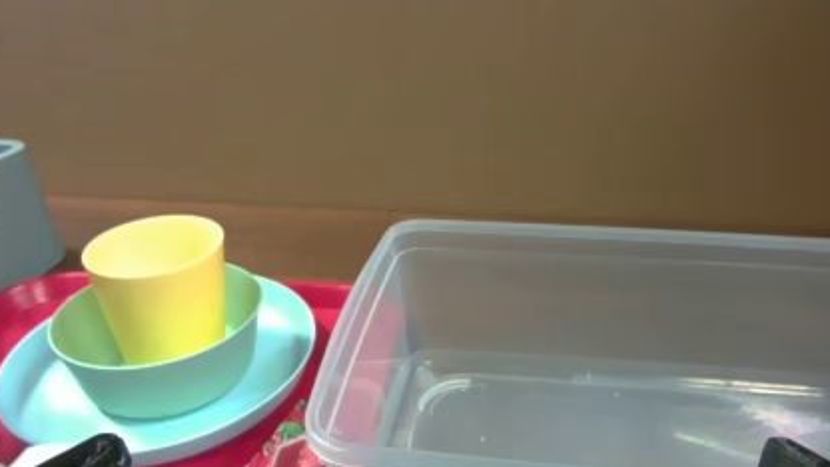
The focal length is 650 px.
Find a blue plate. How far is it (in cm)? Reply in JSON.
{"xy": [46, 412], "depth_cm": 36.2}
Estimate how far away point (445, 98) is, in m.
0.578
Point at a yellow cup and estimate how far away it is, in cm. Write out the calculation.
Location: (140, 282)
Edges: (102, 307), (225, 266)
Span in the image = sqrt((225 - 102)**2 + (307 - 266)**2) = 130 px
Real span ~ 6.6 cm
Distance = focal length * real span / span in the image = 650 * 6.6 / 130 = 33.0 cm
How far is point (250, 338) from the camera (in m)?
0.364
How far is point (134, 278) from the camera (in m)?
0.330
